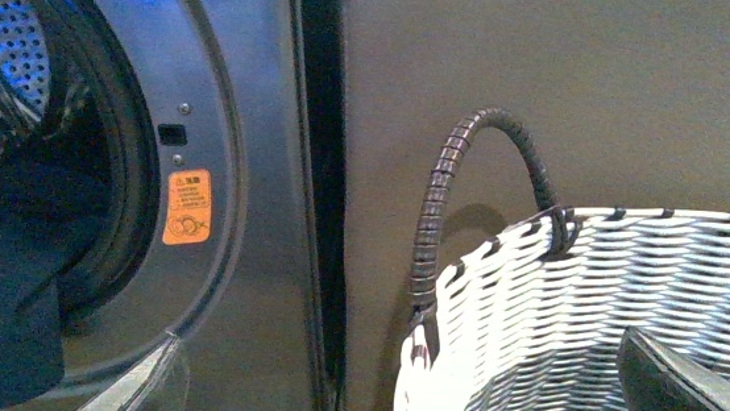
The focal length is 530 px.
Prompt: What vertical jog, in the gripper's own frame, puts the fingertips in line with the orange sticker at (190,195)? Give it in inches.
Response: 3.9 inches down.

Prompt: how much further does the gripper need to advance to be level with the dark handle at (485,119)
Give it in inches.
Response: About 6.8 inches.

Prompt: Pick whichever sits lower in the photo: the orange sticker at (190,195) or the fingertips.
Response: The fingertips.

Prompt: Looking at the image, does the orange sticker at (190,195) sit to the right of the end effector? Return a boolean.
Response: False

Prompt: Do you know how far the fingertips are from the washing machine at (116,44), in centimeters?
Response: About 30.7 centimeters.

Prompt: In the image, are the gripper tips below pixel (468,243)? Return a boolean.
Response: True.

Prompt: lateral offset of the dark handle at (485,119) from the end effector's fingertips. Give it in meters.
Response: 0.059 meters to the right.

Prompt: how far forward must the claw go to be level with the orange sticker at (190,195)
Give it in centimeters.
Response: About 26.0 centimeters.

